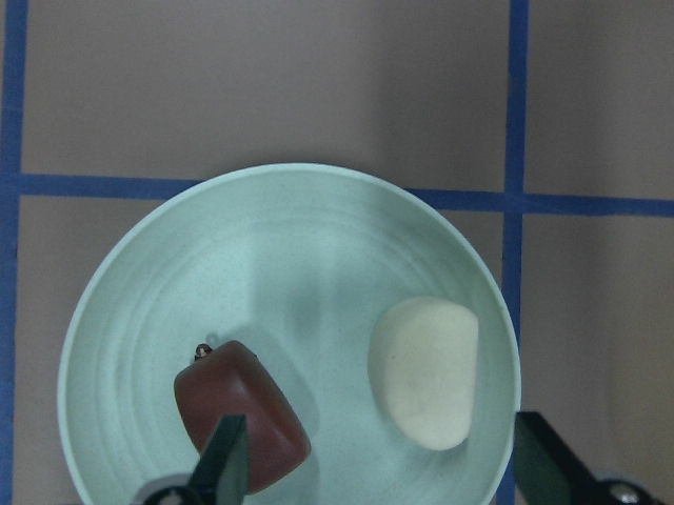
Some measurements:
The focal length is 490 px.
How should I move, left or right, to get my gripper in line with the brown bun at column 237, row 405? left
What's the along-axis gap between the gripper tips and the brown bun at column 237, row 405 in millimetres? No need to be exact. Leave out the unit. 37
